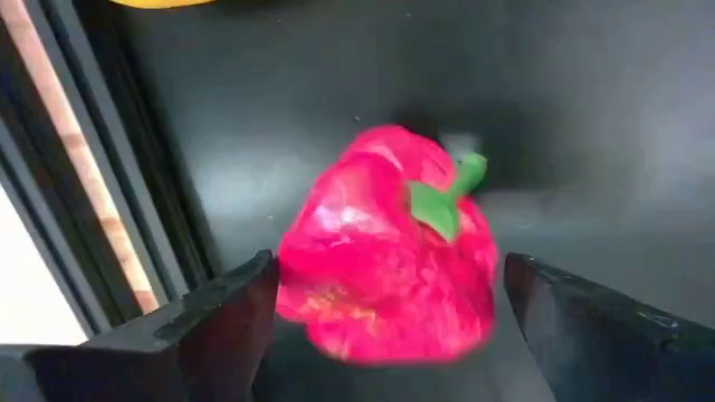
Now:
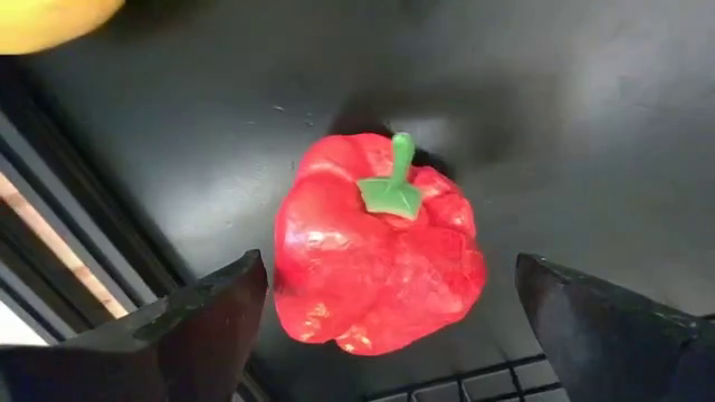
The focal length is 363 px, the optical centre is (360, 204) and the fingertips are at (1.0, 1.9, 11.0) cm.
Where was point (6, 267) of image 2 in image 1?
[46, 207]
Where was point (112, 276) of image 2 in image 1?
[142, 238]
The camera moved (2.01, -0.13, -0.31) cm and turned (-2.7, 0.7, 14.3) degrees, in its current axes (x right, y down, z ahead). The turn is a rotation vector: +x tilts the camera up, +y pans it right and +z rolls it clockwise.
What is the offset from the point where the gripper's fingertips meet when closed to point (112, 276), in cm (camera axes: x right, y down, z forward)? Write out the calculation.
Same point in image 1: (142, 238)
Lens distortion: small
Without the rotation = (142, 238) rotated by (2.7, -0.7, -14.3) degrees = (151, 274)
Parallax in x = 151 - 112 = 39 px
Pixels from centre = 151 - 360 = -209 px
Depth = (focal length × move right - pixels from centre × move ahead) / parallax = (363 × 2.01 - (-209) × (-0.31)) / 39 = (729.63 - 64.79) / 39 = 664.84 / 39 = 17.0 cm
Right of the camera ≈ -11.7 cm
Down from the camera ≈ 3.5 cm
From the fingertips = (right, down, depth) - fingertips = (-11.7, 3.5, 17.0) - (1.0, 1.9, 11.0) = (-12.7, 1.6, 6.0) cm
Between the fingers? no
